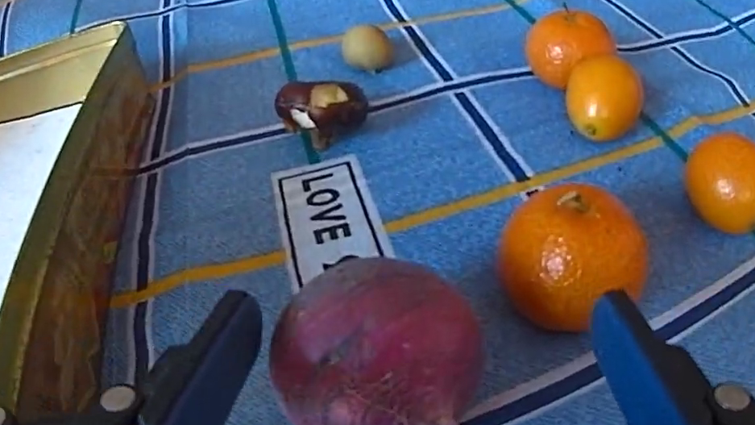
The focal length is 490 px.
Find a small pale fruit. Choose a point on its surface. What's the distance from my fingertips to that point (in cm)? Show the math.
Where the fingertips would meet: pixel (423, 294), depth ≈ 13.1 cm
Small pale fruit: pixel (368, 49), depth ≈ 25.9 cm
Ahead = object depth − fingertip depth = 25.9 − 13.1 = 12.8 cm
Right of the fingertips ≈ -3.0 cm
Down from the fingertips ≈ -9.7 cm
Total distance = √(ahead² + right² + down²) = √(12.8² + (-3.0)² + (-9.7)²) = 16.3 cm
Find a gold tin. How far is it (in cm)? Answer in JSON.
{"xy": [46, 344], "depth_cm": 10.6}
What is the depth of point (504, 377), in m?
0.14
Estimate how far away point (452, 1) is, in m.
0.33
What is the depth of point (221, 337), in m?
0.09
